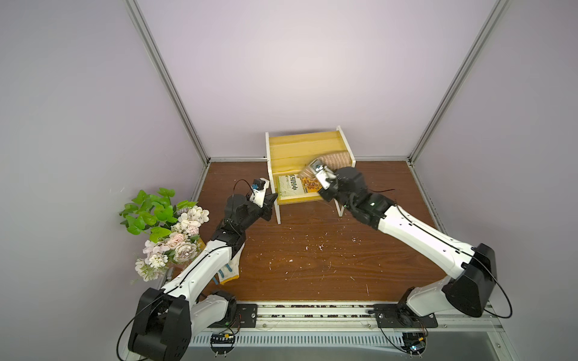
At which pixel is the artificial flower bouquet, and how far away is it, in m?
(173, 224), 0.662 m
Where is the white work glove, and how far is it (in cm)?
(231, 271), 84.0 cm
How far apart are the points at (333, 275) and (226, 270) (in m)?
0.414
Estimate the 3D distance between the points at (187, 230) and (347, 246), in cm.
61.6
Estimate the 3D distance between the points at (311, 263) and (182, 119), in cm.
87.4
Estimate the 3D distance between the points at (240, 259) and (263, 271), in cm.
10.4
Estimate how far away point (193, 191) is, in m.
1.172
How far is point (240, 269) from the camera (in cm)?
85.8
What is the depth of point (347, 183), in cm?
55.4
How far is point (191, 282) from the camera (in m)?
0.461
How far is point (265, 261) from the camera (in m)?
0.883
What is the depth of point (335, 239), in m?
0.939
